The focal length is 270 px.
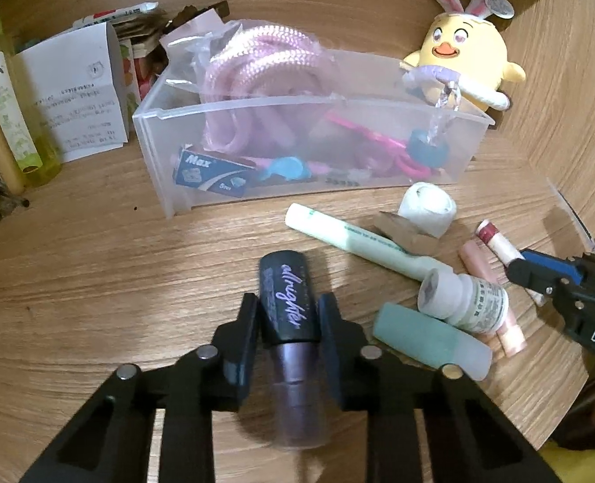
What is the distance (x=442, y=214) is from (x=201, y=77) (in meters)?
0.159

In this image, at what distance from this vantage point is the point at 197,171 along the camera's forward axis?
0.491 ft

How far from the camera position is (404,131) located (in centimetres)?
16.0

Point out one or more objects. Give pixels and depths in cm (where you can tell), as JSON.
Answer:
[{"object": "mint tube", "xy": [356, 239], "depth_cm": 15.1}, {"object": "bagged pink rope", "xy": [263, 59]}, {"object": "clear bin", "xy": [307, 103]}, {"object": "purple bottle", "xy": [292, 344], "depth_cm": 10.3}, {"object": "green bottle", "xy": [11, 95]}]

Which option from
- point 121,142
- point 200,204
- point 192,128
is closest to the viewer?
point 192,128

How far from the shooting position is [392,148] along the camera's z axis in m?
0.172

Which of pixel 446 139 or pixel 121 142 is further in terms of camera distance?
pixel 121 142

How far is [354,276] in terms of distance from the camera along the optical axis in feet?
0.498

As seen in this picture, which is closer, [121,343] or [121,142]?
[121,343]

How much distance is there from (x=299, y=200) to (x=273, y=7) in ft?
0.984

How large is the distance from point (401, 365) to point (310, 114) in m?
0.128

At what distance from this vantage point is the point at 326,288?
14.6 centimetres

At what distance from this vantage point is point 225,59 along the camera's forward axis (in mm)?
98

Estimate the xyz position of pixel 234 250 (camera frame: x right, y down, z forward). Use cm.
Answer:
(-3.7, 0.5, 15.8)

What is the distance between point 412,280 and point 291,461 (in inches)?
4.71

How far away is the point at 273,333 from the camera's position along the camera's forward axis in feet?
0.350

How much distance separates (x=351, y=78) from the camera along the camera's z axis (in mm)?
265

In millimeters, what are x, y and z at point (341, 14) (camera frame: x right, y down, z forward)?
(68, -333, 290)
